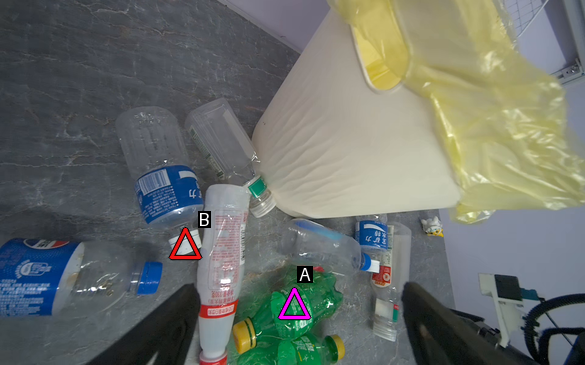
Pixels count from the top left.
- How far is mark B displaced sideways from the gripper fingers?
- 4.8 in to the left.
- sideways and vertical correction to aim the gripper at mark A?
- 0.0 in to the left; 6.7 in down.
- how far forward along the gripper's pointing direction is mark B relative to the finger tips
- 4.6 in.
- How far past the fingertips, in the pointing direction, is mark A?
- 4.5 in.
